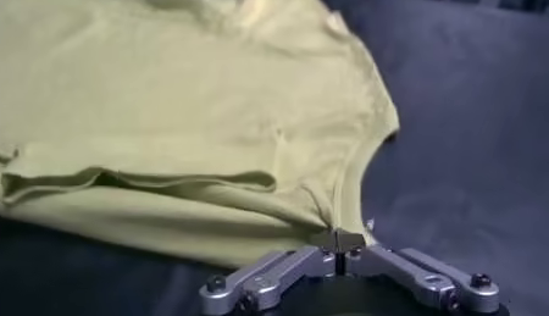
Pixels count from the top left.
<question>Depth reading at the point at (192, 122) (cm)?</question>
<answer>approximately 34.0 cm</answer>
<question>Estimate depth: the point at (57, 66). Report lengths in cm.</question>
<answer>approximately 41.2 cm</answer>
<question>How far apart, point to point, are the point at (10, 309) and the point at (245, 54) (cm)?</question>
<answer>approximately 28.1 cm</answer>
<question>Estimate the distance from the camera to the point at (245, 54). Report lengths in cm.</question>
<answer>approximately 41.2 cm</answer>
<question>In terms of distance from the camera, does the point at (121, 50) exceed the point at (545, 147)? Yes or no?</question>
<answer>yes</answer>
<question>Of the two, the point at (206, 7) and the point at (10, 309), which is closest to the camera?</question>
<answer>the point at (10, 309)</answer>
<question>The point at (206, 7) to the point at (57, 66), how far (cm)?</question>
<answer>approximately 16.4 cm</answer>
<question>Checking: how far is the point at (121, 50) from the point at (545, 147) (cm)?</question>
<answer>approximately 40.9 cm</answer>
